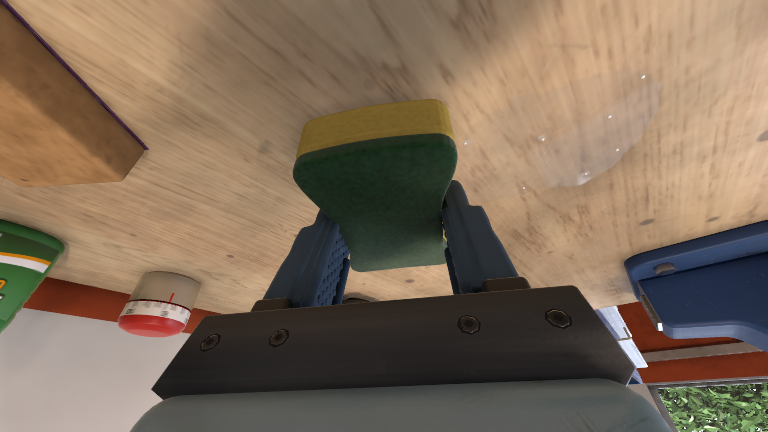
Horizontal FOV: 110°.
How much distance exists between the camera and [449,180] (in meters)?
0.107

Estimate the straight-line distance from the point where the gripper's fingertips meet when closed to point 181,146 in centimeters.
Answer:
14.1

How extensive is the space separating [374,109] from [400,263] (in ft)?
0.304

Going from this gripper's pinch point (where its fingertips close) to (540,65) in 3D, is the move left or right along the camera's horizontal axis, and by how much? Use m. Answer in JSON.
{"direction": "right", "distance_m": 0.073}

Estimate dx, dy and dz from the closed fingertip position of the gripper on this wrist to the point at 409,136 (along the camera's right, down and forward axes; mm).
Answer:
(4, -26, -55)

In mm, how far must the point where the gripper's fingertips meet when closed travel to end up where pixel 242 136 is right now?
104

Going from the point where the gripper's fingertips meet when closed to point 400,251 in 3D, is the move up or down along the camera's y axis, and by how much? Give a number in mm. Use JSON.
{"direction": "down", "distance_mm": 23}

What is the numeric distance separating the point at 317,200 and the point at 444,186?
53 mm

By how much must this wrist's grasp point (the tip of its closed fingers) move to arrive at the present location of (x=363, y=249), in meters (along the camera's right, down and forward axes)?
(-0.017, 0.022, -0.004)

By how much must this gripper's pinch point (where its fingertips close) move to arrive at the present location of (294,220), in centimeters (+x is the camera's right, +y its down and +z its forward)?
(-8.4, 0.7, 8.6)

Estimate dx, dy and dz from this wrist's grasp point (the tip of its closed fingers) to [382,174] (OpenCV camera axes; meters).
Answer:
(-0.006, -0.013, -0.048)

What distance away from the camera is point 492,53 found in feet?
0.431

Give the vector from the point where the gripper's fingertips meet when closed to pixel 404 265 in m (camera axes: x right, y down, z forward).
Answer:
(0.007, 0.034, 0.017)

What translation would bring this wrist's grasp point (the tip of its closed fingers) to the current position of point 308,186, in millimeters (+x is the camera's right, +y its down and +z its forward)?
(-36, -9, -44)

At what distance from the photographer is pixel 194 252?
0.282 m

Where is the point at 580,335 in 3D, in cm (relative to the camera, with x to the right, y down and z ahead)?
(3.7, 2.3, 5.2)

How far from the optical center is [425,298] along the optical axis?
6.6cm

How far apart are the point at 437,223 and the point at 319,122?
7.0cm

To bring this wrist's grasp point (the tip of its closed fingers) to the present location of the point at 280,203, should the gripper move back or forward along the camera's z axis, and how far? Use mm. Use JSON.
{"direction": "forward", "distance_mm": 67}

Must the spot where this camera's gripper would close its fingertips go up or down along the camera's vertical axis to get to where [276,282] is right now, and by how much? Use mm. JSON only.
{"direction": "down", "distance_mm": 26}
